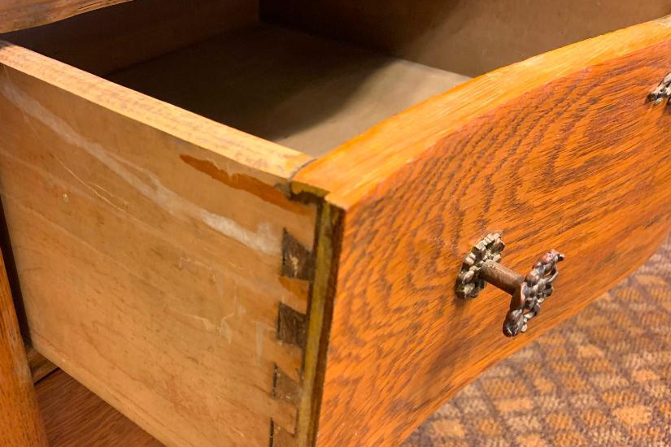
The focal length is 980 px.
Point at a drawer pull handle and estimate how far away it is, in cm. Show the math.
Location: (508, 281)
Edge pixels: (463, 260), (545, 297)
Apparent size = √((545 − 463)² + (297 − 260)²) = 90 px
Actual size ≈ 3.9 cm
Depth = focal length × actual size / apparent size = 980 × 3.9 / 90 = 42.5 cm
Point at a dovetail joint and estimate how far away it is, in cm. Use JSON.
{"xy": [289, 383], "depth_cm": 37.7}
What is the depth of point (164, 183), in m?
0.377
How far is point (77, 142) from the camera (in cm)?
40.3
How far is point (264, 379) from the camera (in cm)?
38.6
